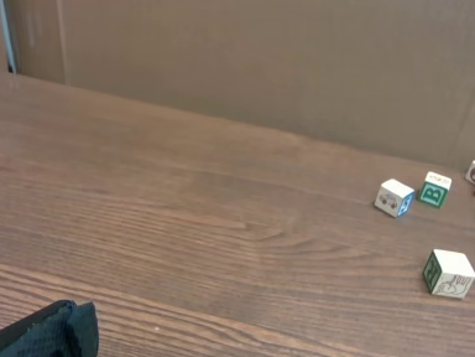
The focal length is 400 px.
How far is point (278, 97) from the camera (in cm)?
61.6
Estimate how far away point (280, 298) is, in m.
0.323
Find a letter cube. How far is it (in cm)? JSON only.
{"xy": [396, 193], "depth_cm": 44.7}
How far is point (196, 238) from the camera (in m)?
0.370
